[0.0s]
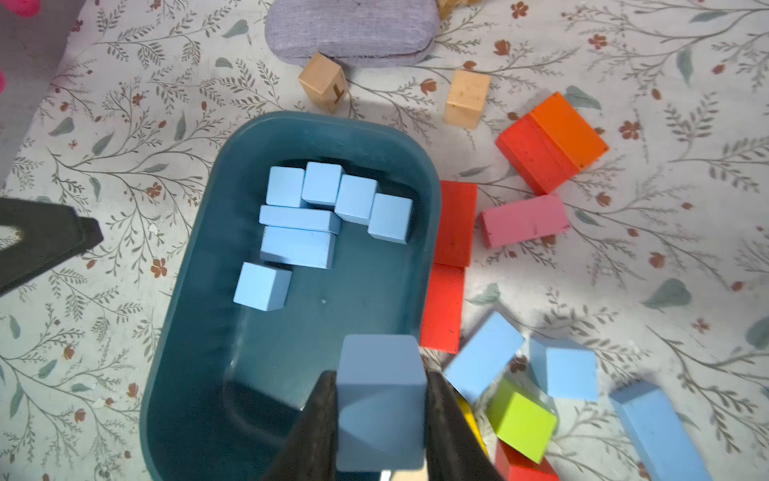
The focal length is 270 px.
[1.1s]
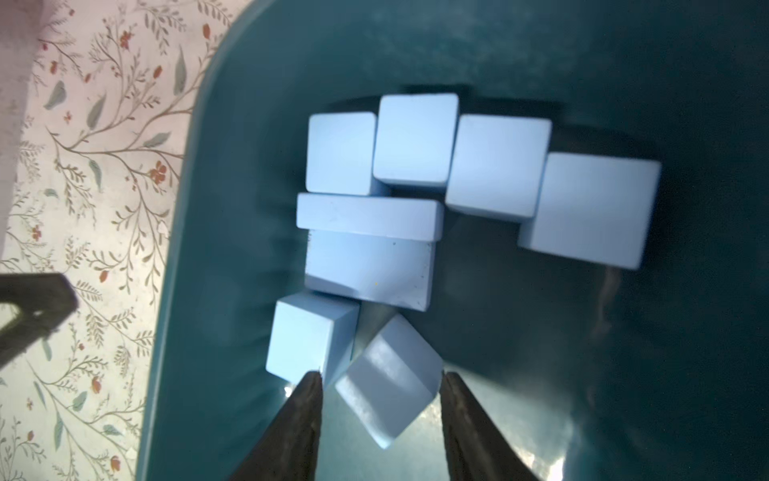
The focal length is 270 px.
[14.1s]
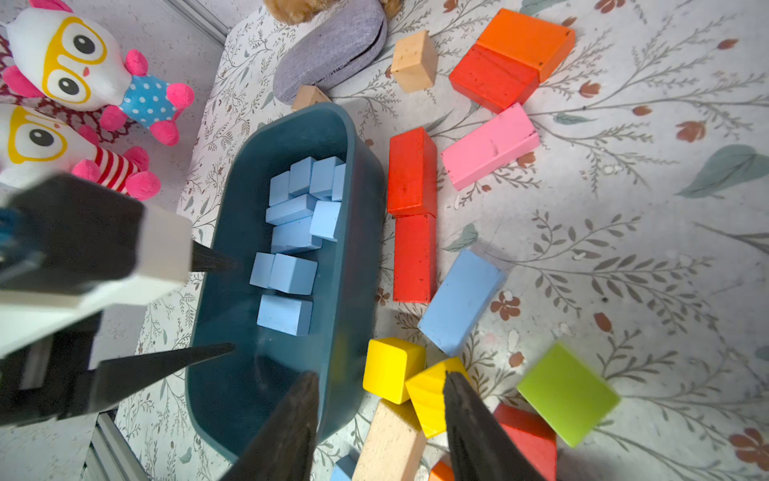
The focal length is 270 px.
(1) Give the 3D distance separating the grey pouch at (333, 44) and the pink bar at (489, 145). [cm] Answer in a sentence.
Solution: The real-world distance between the grey pouch at (333, 44) and the pink bar at (489, 145) is approximately 19.5 cm.
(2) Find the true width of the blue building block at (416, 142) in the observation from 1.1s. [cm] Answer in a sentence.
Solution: In reality, the blue building block at (416, 142) in the observation from 1.1s is 2.9 cm wide.
